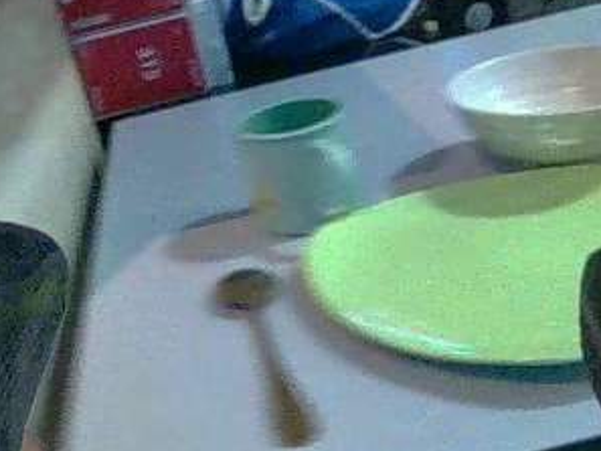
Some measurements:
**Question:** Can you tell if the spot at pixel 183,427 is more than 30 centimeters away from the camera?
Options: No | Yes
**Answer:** Yes

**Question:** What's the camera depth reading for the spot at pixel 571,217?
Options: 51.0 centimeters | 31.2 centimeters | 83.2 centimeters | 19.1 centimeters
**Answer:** 51.0 centimeters

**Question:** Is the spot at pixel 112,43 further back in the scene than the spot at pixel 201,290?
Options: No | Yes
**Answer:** Yes

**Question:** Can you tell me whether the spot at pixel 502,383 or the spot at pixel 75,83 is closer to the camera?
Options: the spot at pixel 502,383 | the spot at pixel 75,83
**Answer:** the spot at pixel 502,383

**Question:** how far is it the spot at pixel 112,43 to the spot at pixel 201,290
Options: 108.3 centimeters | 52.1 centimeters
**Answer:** 52.1 centimeters

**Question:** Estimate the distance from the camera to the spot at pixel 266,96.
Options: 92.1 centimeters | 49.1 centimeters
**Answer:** 92.1 centimeters

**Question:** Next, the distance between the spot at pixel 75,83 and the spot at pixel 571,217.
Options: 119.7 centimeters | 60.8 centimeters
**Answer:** 60.8 centimeters

